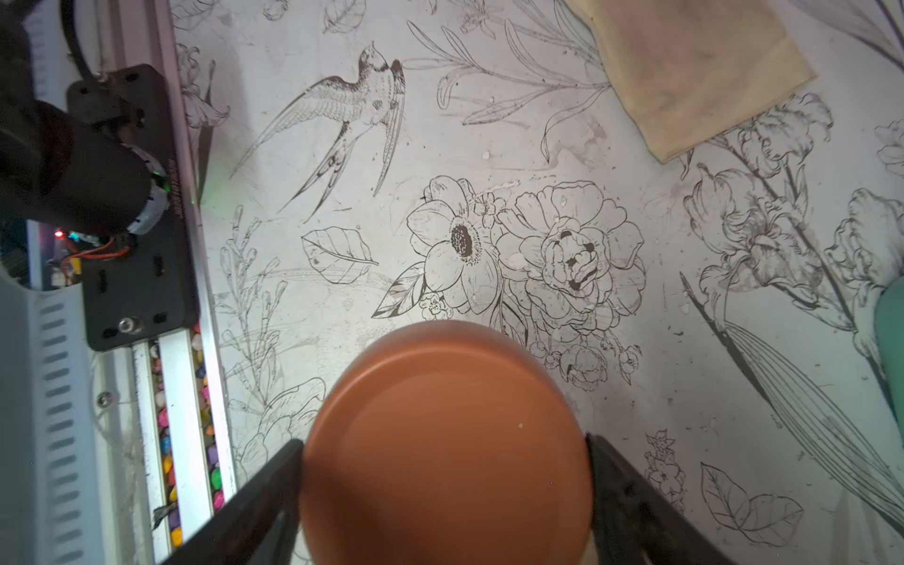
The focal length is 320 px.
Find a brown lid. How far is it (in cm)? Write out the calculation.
Location: (447, 467)
Opposite edges: (306, 443), (584, 442)
Size in the image = sqrt((584 - 306)**2 + (443 - 442)**2) = 278 px
True size ~ 7.3 cm
Depth = focal length * true size / size in the image = 320 * 7.3 / 278 = 8.4 cm
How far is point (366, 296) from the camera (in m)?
0.229
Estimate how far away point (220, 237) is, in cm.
23.9
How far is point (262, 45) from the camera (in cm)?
26.3
